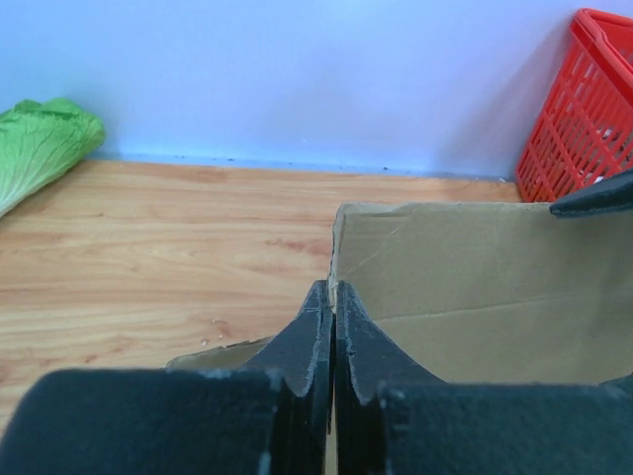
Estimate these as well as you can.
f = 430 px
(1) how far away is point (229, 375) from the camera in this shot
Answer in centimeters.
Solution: 3.4
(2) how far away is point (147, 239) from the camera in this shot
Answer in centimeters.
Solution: 46.7
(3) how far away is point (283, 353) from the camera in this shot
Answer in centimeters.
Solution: 8.7
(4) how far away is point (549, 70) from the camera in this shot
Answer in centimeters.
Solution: 55.8
